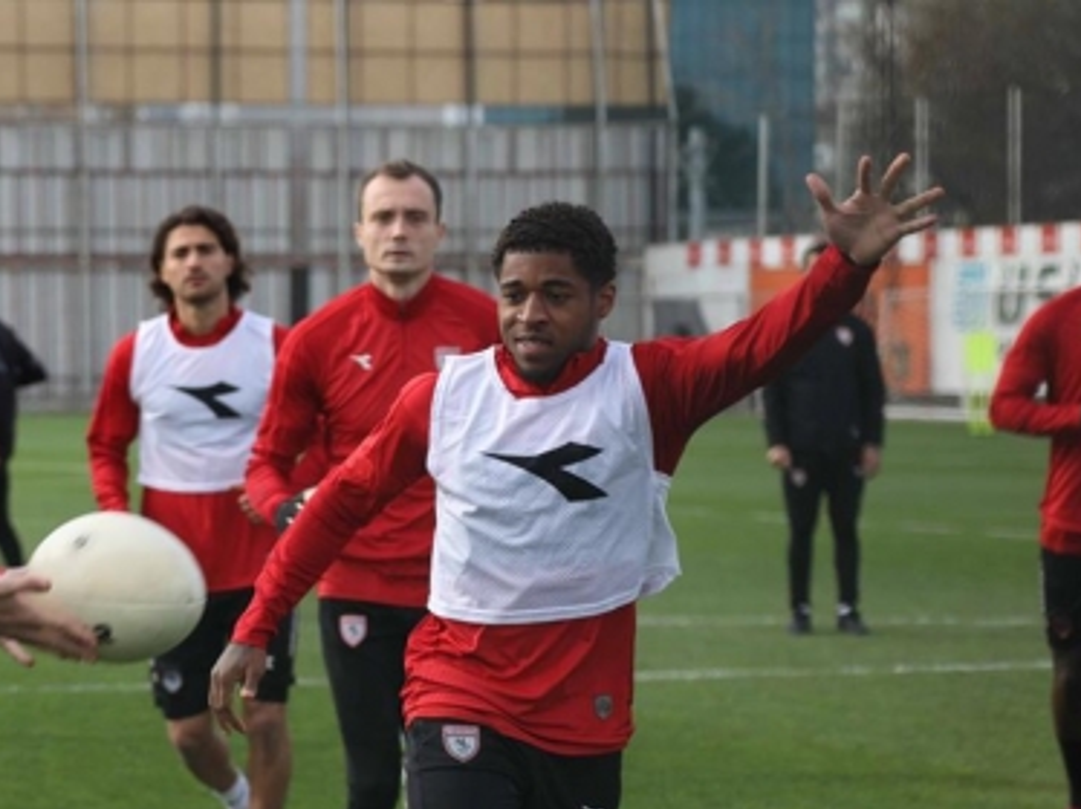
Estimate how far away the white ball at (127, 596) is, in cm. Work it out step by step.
Edge pixels: (67, 521), (178, 645)
Actual size ≈ 32.4 cm
Apparent size = √((178 − 67)² + (645 − 521)²) = 166 px
Focal length ≈ 2710 px
Distance = focal length × actual size ÷ apparent size = 2710 × 32.4 ÷ 166 = 528.9 cm
